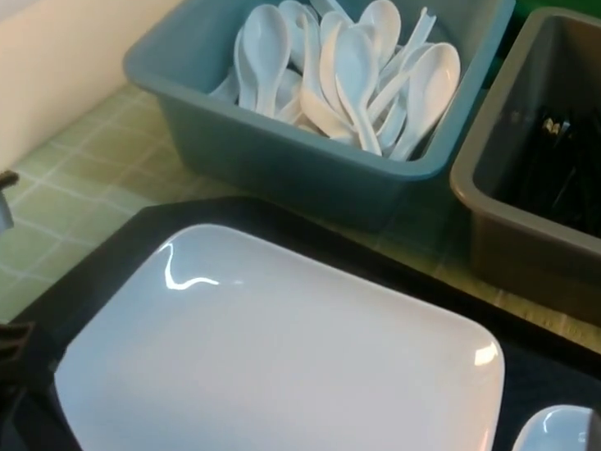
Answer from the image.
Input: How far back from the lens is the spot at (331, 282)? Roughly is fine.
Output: Depth: 48 centimetres.
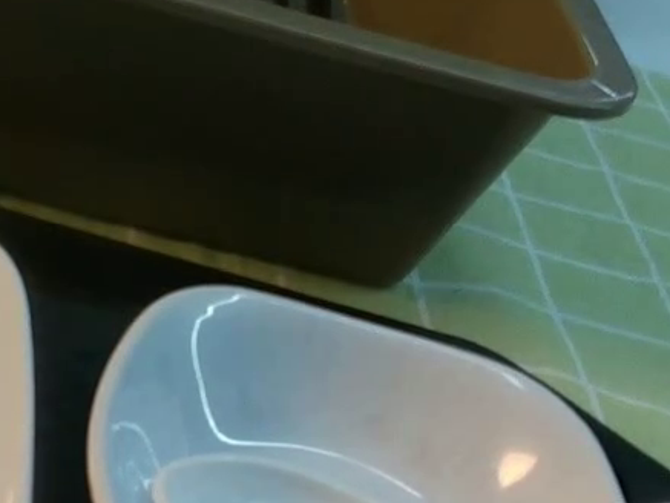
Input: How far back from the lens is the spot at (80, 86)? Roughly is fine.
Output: Depth: 36 centimetres.
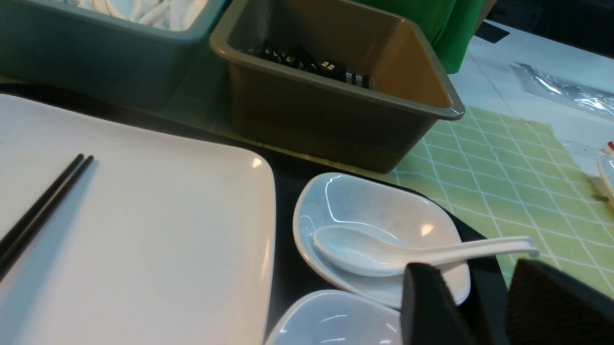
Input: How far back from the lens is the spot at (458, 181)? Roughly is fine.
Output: Depth: 43 centimetres.
